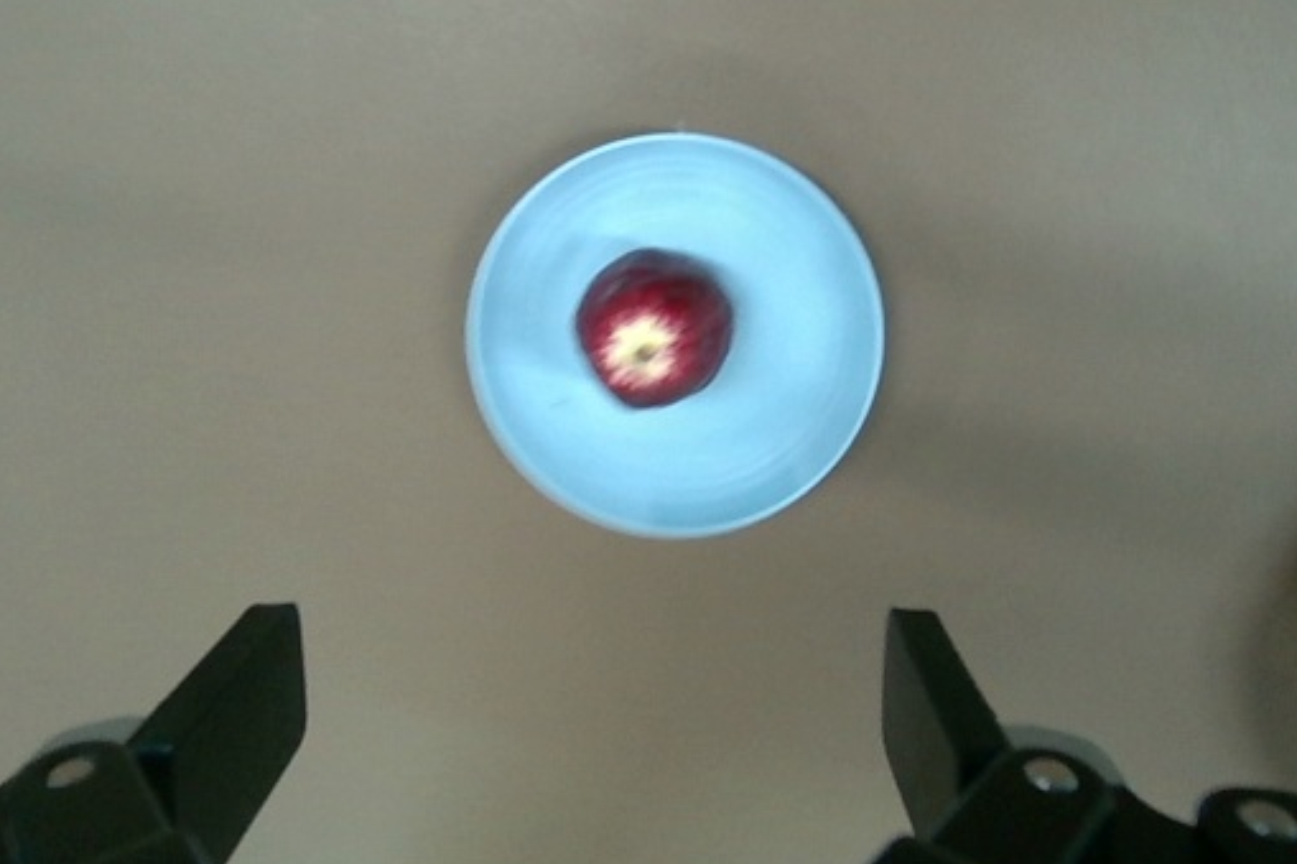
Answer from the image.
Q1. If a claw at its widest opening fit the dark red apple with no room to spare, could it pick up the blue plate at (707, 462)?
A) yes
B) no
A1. B)

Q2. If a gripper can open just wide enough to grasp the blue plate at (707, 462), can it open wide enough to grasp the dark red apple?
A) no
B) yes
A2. B)

